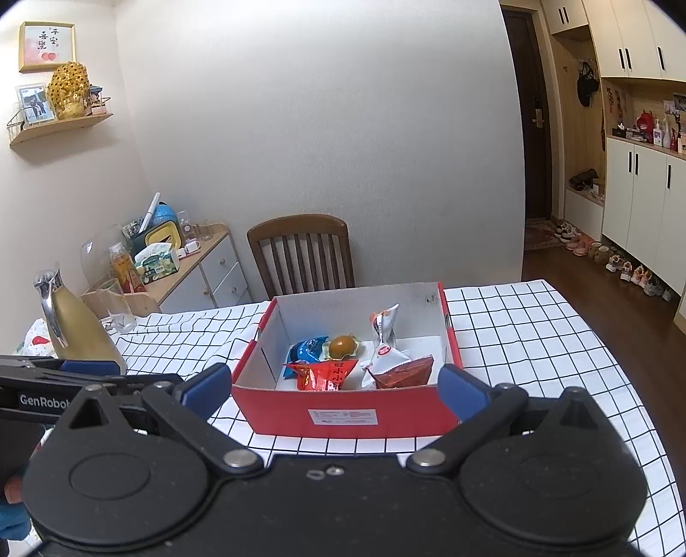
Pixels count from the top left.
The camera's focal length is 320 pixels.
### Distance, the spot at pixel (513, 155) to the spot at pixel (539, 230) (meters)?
1.792 m

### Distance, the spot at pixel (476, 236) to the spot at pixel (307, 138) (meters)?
0.794 m

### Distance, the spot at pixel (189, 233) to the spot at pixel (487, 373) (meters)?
1.196 m

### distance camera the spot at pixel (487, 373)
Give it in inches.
16.8 in

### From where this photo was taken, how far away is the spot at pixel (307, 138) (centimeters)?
110.5 cm

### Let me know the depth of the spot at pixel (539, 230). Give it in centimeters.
243.7 cm

